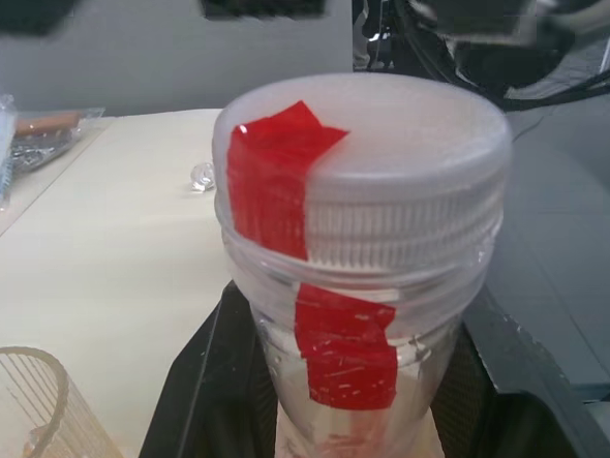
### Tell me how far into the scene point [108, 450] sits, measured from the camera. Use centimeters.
16.7

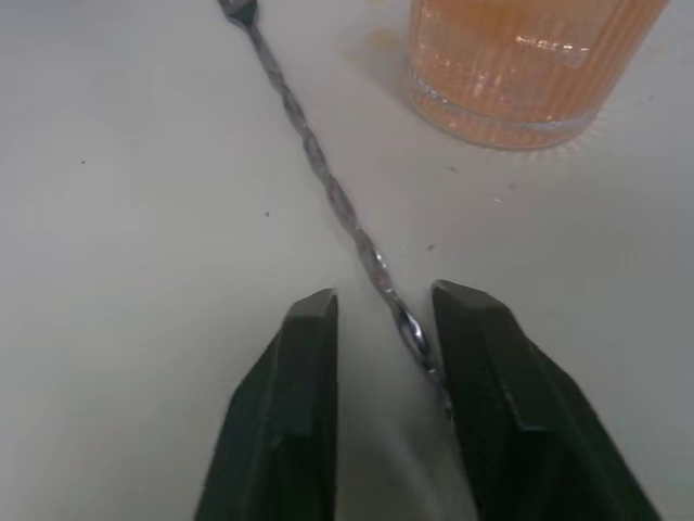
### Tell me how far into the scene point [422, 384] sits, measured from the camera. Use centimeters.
8.9

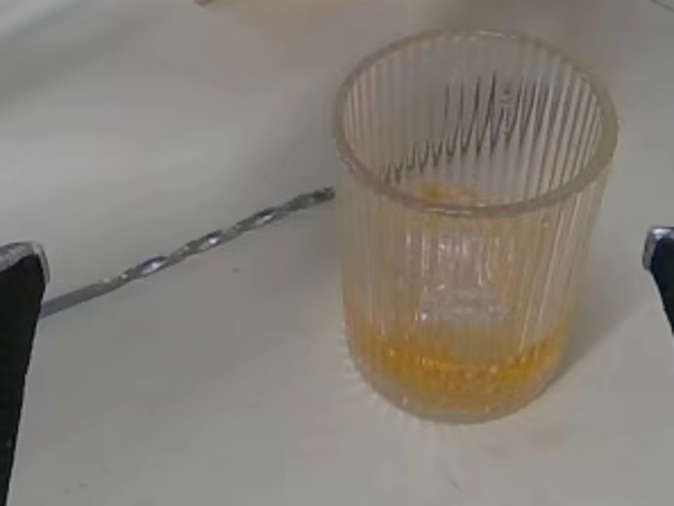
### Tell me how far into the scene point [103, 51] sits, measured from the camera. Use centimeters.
38.4

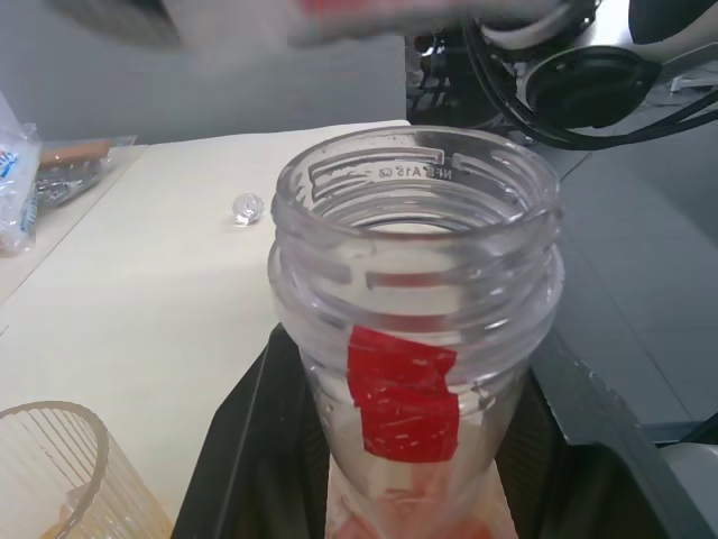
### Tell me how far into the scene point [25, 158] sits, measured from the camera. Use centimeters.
43.5

